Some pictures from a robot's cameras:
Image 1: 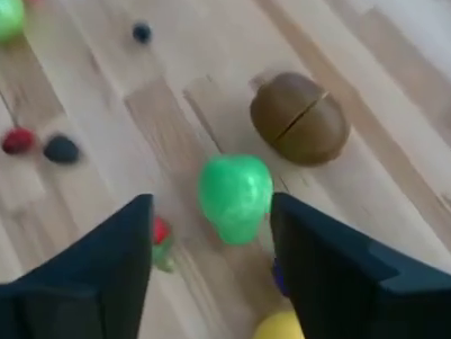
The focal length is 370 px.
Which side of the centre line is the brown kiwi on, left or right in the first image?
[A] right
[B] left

A

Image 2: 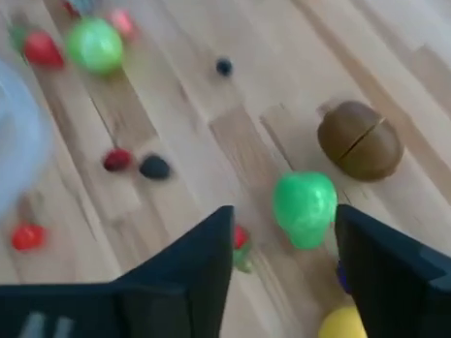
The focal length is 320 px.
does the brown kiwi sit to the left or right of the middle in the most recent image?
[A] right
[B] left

A

